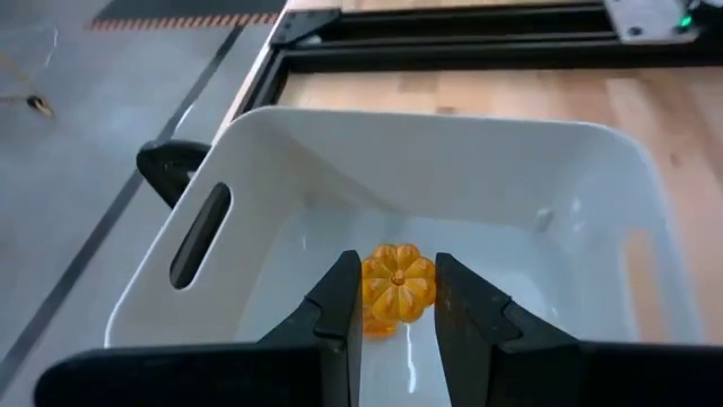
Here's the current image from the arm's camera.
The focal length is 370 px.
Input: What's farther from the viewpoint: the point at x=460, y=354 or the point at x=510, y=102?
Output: The point at x=510, y=102
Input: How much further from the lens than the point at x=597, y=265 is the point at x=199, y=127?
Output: 149.7 centimetres
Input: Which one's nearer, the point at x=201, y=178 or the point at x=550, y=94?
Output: The point at x=201, y=178
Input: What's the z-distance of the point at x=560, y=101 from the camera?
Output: 28.1 centimetres
